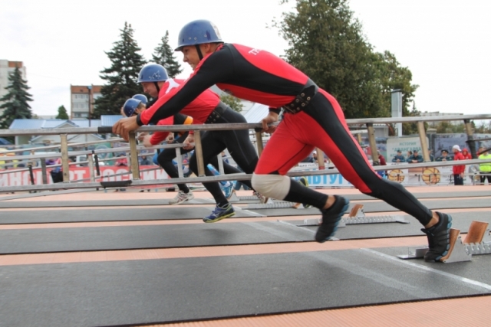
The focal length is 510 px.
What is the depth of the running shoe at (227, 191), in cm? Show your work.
Edges: (227, 181), (227, 199)
Physical span across the line of sight ≈ 34.1 cm
Span in pixels = 199 - 181 = 18 px
Depth = focal length · physical span / span in pixels = 510 · 34.1 / 18 = 966.2 cm
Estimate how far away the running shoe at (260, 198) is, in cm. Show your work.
Edges: (253, 193), (268, 201)
Physical span across the line of sight ≈ 27.3 cm
Span in pixels = √((268 - 253)² + (201 - 193)²) = 17 px
Depth = focal length · physical span / span in pixels = 510 · 27.3 / 17 = 819.0 cm
